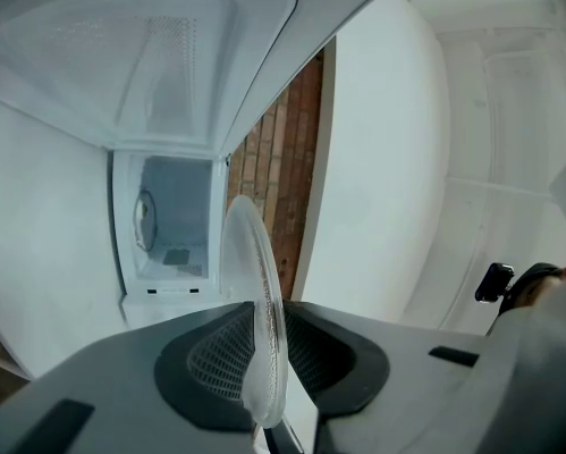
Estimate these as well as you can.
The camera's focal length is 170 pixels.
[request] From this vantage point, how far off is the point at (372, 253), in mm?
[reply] 1008 millimetres
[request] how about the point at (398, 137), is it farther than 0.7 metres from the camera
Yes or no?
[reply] yes
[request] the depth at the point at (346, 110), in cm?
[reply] 65.9 centimetres
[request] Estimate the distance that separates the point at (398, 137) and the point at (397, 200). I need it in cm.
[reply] 38.1 centimetres
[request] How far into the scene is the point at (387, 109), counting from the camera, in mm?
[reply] 770 millimetres
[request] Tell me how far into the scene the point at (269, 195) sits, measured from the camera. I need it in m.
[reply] 0.763 metres
